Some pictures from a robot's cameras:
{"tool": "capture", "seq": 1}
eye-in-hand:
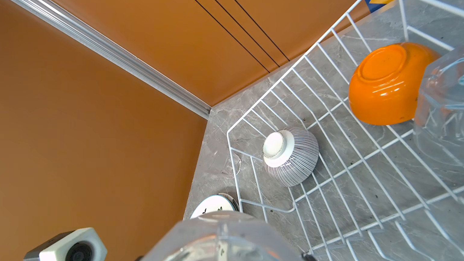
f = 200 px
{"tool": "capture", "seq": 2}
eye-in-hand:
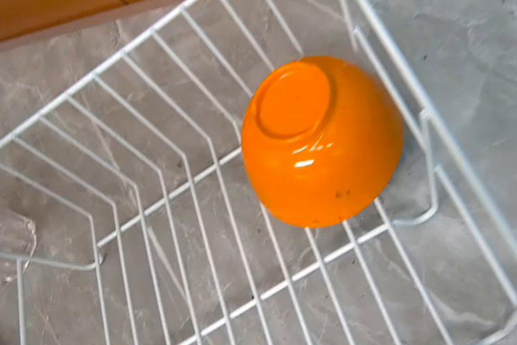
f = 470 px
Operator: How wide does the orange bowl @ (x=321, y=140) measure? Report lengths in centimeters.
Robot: 10.4
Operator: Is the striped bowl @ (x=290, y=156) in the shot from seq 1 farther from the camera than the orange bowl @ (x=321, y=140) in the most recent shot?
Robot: Yes
